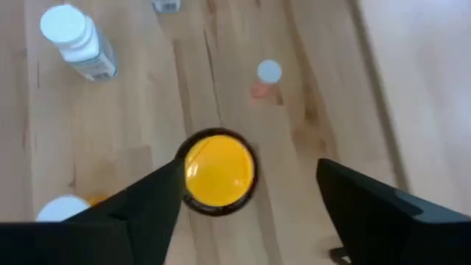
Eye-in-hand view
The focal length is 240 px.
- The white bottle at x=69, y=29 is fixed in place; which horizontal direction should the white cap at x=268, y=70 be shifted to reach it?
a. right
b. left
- b
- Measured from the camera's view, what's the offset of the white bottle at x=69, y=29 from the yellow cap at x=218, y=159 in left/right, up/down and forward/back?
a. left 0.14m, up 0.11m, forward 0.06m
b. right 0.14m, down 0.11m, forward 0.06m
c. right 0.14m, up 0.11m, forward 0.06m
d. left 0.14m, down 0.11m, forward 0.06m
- a
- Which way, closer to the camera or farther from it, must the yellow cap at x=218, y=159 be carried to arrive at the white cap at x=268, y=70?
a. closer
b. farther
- b
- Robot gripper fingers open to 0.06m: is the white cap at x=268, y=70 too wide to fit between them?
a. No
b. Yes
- a
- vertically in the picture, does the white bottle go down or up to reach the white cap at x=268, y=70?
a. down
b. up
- a
